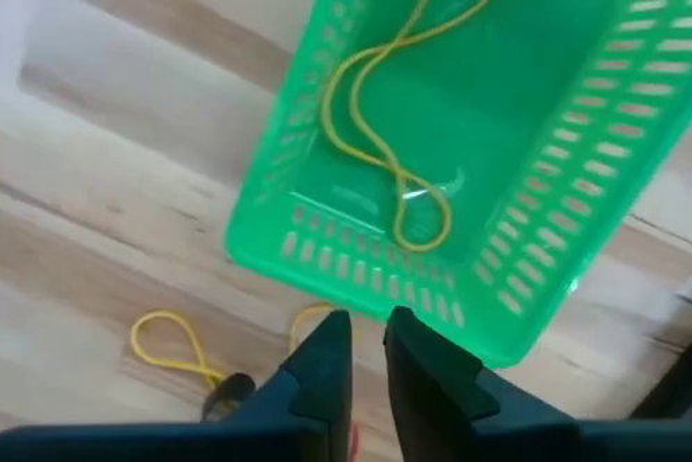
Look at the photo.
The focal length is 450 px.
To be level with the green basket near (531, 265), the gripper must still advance 6.0 cm.
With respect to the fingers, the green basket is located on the right.
